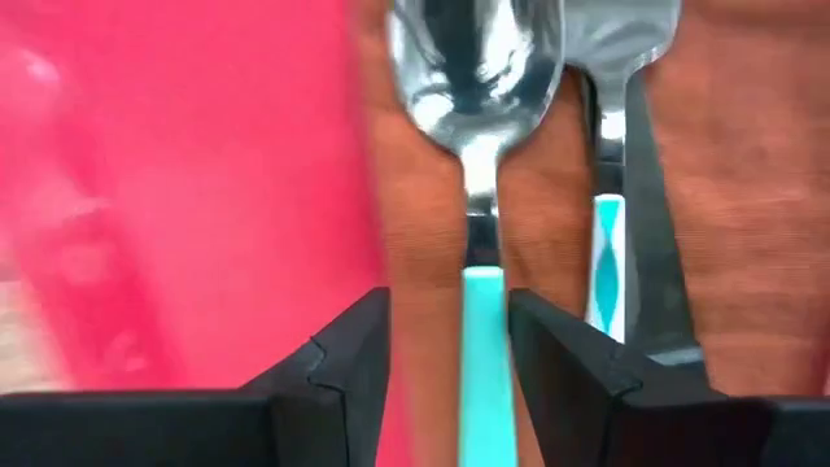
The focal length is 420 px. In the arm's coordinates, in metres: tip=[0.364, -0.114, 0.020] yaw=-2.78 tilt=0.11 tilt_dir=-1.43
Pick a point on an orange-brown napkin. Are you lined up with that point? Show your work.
Orange-brown napkin: at (422, 222)
Where the gripper would land: (455, 306)
Offset right in the picture: about -0.009 m
Offset up in the picture: about 0.022 m
Picture right, in the arm's axes = (cos(yaw), sin(yaw)) = (cos(-2.78), sin(-2.78)) = (-0.935, -0.354)
Picture up, in the arm's axes = (-sin(yaw), cos(yaw)) = (0.354, -0.935)
Move = offset right * picture right + offset up * picture up = -0.009 * (-0.935, -0.354) + 0.022 * (0.354, -0.935) = (0.016, -0.017) m
Target = tip + move = (0.364, -0.114) + (0.016, -0.017) = (0.380, -0.131) m
Length of the move = sqrt(0.016^2 + (-0.017)^2) = 0.023 m
Lined up (within 0.02 m)? 0.023 >= 0.02, so no
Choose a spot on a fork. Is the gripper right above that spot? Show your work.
Fork: at (627, 31)
Where the gripper would land: (455, 306)
Offset right in the picture: about 0.038 m
Offset up in the picture: about 0.068 m
Picture right, in the arm's axes = (cos(yaw), sin(yaw)) = (cos(-2.78), sin(-2.78)) = (-0.935, -0.354)
Picture up, in the arm's axes = (-sin(yaw), cos(yaw)) = (0.354, -0.935)
Move = offset right * picture right + offset up * picture up = 0.038 * (-0.935, -0.354) + 0.068 * (0.354, -0.935) = (-0.011, -0.077) m
Target = tip + move = (0.364, -0.114) + (-0.011, -0.077) = (0.353, -0.191) m
Length of the move = sqrt((-0.011)^2 + (-0.077)^2) = 0.078 m
Lined up (within 0.02 m)? 0.078 >= 0.02, so no
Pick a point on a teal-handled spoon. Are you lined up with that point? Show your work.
Teal-handled spoon: at (479, 78)
Where the gripper would land: (455, 306)
Offset right in the picture: about 0.005 m
Offset up in the picture: about 0.058 m
Picture right, in the arm's axes = (cos(yaw), sin(yaw)) = (cos(-2.78), sin(-2.78)) = (-0.935, -0.354)
Picture up, in the arm's axes = (-sin(yaw), cos(yaw)) = (0.354, -0.935)
Move = offset right * picture right + offset up * picture up = 0.005 * (-0.935, -0.354) + 0.058 * (0.354, -0.935) = (0.016, -0.056) m
Target = tip + move = (0.364, -0.114) + (0.016, -0.056) = (0.380, -0.170) m
Length of the move = sqrt(0.016^2 + (-0.056)^2) = 0.058 m
Lined up (within 0.02 m)? 0.058 >= 0.02, so no
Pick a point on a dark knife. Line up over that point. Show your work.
Dark knife: at (654, 260)
Where the gripper would land: (455, 306)
Offset right in the picture: about 0.051 m
Offset up in the picture: about 0.013 m
Picture right, in the arm's axes = (cos(yaw), sin(yaw)) = (cos(-2.78), sin(-2.78)) = (-0.935, -0.354)
Picture up, in the arm's axes = (-sin(yaw), cos(yaw)) = (0.354, -0.935)
Move = offset right * picture right + offset up * picture up = 0.051 * (-0.935, -0.354) + 0.013 * (0.354, -0.935) = (-0.043, -0.030) m
Target = tip + move = (0.364, -0.114) + (-0.043, -0.030) = (0.321, -0.144) m
Length of the move = sqrt((-0.043)^2 + (-0.030)^2) = 0.052 m
Lined up before moving (within 0.02 m)? 0.052 >= 0.02, so no
